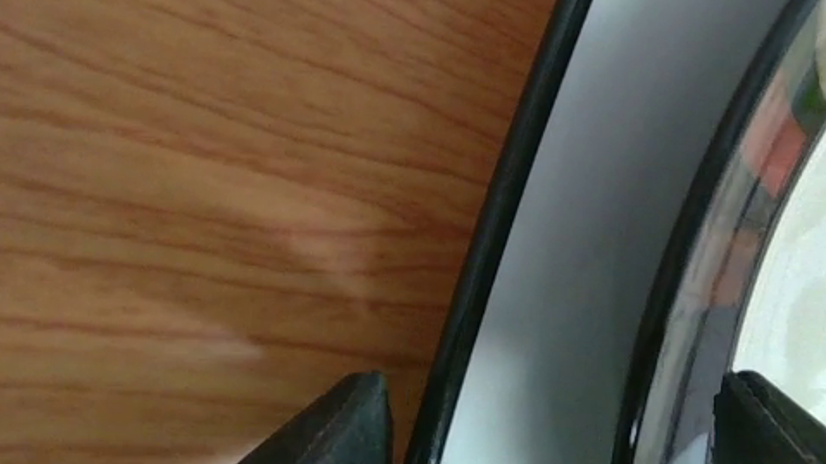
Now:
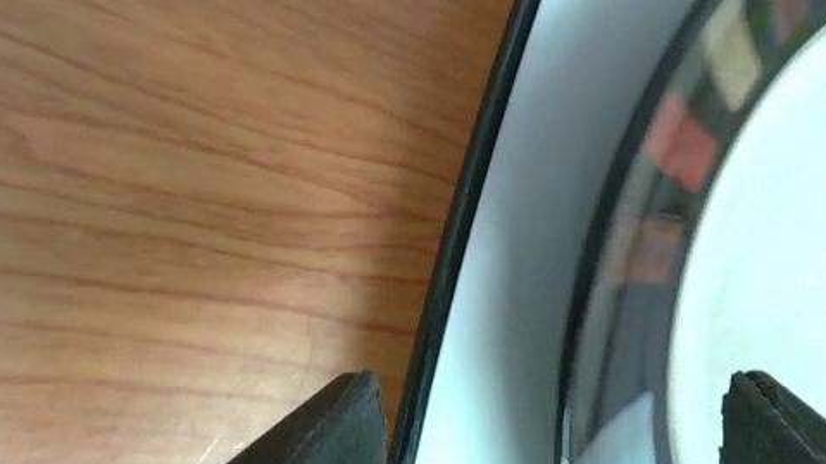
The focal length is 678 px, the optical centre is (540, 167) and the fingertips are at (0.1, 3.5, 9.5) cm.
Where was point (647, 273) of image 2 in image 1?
[728, 296]
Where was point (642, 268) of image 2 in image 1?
[726, 290]
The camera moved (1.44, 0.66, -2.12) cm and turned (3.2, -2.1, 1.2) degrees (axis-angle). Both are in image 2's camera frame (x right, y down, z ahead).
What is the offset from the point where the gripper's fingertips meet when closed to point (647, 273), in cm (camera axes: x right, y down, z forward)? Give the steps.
Match in image 1: (728, 296)
Lens distortion: small
Without the rotation = (728, 296) rotated by (-3.2, 2.1, -1.2) degrees = (761, 333)
Disparity in x = 761 - 647 = 114 px
Pixels from centre = 761 - 540 = 221 px
Depth = (focal length * move right - pixels from centre * move ahead) / disparity = (678 * 1.44 - 221 * (-2.12)) / 114 = (976.32 - (-468.52)) / 114 = 1444.84 / 114 = 12.7 cm
Right of the camera = (x - centre x) * depth / focal length = (647 - 540) * 12.7 / 678 = 2.0 cm
Down from the camera = (y - centre y) * depth / focal length = (273 - 167) * 12.7 / 678 = 2.0 cm
From the fingertips = (right, down, depth) - fingertips = (2.0, 2.0, 12.7) - (0.1, 3.5, 9.5) = (1.9, -1.5, 3.2) cm
Would the fingertips close on that exact spot? no
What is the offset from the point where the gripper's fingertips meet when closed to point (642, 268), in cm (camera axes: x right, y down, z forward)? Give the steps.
Match in image 1: (726, 290)
Lens distortion: small
Without the rotation = (726, 290) rotated by (-3.2, 2.1, -1.2) degrees = (758, 327)
Disparity in x = 758 - 642 = 116 px
Pixels from centre = 758 - 540 = 218 px
Depth = (focal length * move right - pixels from centre * move ahead) / disparity = (678 * 1.44 - 218 * (-2.12)) / 116 = (976.32 - (-462.16)) / 116 = 1438.48 / 116 = 12.4 cm
Right of the camera = (x - centre x) * depth / focal length = (642 - 540) * 12.4 / 678 = 1.9 cm
Down from the camera = (y - centre y) * depth / focal length = (268 - 167) * 12.4 / 678 = 1.8 cm
From the fingertips = (right, down, depth) - fingertips = (1.9, 1.8, 12.4) - (0.1, 3.5, 9.5) = (1.8, -1.7, 2.9) cm
Would the fingertips close on that exact spot? no
